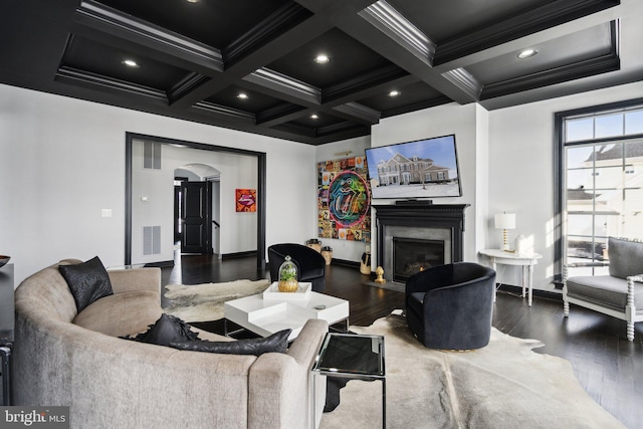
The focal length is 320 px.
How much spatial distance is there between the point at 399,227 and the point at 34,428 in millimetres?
4965

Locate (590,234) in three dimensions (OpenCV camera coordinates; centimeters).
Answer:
(360, 27, 428)

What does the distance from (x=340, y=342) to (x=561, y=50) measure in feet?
13.0

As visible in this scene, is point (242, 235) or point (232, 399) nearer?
point (232, 399)

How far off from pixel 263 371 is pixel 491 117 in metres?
5.22

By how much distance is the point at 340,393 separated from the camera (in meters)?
2.17

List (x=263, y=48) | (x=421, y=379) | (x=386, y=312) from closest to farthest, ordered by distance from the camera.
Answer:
(x=421, y=379) → (x=263, y=48) → (x=386, y=312)

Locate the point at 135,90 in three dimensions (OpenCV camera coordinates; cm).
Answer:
(-259, -172, 443)

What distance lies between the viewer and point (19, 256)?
4.02 meters

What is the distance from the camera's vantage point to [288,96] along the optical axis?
175 inches

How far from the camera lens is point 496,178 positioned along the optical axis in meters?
4.89

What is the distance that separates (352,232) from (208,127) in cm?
354

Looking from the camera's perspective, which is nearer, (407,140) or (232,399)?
(232,399)

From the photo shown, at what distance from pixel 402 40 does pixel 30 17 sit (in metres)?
3.11

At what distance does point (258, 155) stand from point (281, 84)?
265 centimetres

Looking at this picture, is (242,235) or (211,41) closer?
(211,41)

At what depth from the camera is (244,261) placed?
7652 mm

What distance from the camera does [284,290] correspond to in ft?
10.7

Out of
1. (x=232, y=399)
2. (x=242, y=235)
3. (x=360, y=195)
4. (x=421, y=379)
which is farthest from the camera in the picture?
(x=242, y=235)

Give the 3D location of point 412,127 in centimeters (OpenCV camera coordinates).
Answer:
(149, -144, 525)

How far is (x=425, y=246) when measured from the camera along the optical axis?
5246 mm

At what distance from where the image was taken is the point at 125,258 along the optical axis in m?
4.90

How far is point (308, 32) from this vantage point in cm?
279
